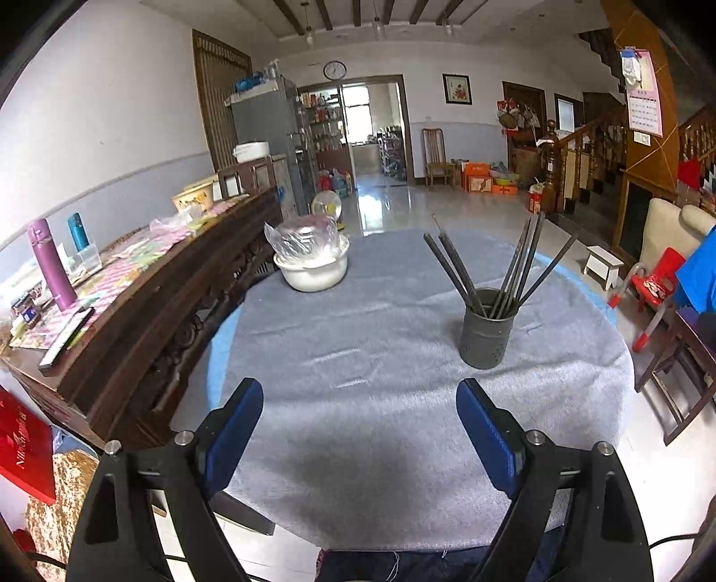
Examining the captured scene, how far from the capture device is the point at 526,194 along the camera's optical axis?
3.484 meters

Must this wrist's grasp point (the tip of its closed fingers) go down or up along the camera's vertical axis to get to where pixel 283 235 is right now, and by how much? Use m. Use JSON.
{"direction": "up", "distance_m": 0.189}

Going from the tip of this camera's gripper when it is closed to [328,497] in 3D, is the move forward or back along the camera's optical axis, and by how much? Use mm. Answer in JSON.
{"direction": "forward", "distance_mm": 124}

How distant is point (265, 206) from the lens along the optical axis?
0.870m

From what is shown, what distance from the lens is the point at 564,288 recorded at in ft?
1.641

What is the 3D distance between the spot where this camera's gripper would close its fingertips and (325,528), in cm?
22.0

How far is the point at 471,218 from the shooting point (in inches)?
107.93

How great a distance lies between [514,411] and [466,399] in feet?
0.946

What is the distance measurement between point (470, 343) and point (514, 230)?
8.414ft

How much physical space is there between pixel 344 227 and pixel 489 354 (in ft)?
8.938

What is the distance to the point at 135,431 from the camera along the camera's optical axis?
11.41 inches

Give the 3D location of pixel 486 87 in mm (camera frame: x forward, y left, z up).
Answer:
(3166, -2200, 3751)

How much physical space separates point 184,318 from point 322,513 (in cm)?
42.1

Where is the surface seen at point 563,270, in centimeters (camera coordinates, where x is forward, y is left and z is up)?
(56.0, -53.1, 9.6)

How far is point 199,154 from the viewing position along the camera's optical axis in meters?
1.817

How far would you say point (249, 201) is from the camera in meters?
0.743

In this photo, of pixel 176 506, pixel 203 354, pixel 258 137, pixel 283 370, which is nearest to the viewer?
pixel 176 506

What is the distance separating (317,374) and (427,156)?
4.604m

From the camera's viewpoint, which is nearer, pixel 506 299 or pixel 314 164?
pixel 506 299

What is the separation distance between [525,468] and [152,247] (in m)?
0.731

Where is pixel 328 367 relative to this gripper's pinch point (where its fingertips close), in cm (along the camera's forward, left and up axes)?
(30.3, 4.6, -6.1)

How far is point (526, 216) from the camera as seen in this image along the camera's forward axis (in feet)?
8.930

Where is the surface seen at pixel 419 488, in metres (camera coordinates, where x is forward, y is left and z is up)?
(0.254, -0.070, -0.201)

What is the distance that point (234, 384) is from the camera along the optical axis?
418 mm

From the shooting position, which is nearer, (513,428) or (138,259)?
(513,428)

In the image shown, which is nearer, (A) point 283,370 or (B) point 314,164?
(A) point 283,370

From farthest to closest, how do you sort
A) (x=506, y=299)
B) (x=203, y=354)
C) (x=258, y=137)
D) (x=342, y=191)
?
1. (x=342, y=191)
2. (x=258, y=137)
3. (x=203, y=354)
4. (x=506, y=299)
